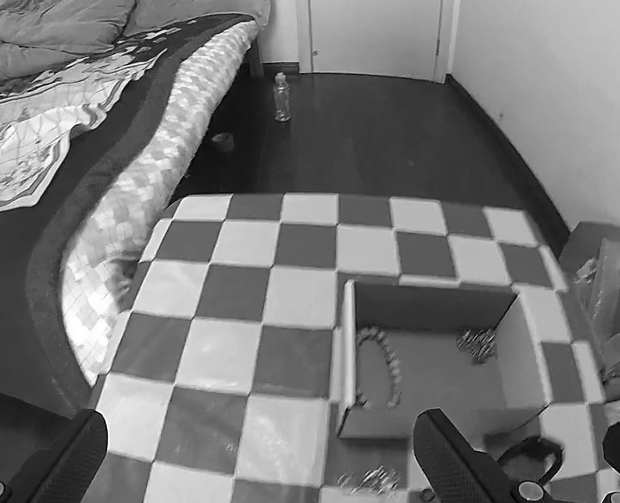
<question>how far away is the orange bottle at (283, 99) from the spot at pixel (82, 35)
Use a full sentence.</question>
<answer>A straight line from the spot at pixel (82, 35) to the orange bottle at (283, 99) would be 101.1 cm long.</answer>
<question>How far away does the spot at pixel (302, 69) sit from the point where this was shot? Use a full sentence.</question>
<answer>The estimated depth of the spot at pixel (302, 69) from the camera is 220.0 cm.</answer>
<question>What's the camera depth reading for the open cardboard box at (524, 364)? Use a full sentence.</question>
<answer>Judging by eye, the open cardboard box at (524, 364) is 29.9 cm from the camera.</answer>
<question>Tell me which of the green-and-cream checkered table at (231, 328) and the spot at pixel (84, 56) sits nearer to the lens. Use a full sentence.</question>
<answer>Of the green-and-cream checkered table at (231, 328) and the spot at pixel (84, 56), the lower depth value goes to the green-and-cream checkered table at (231, 328).</answer>
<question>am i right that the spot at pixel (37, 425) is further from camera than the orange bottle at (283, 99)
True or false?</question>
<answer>false</answer>
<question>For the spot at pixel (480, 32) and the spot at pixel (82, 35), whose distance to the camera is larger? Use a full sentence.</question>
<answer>Of the two, the spot at pixel (480, 32) and the spot at pixel (82, 35), the farther is the spot at pixel (480, 32).</answer>
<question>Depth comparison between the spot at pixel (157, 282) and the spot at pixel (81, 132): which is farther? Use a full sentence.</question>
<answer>Of the spot at pixel (157, 282) and the spot at pixel (81, 132), the one with the larger depth is the spot at pixel (81, 132).</answer>
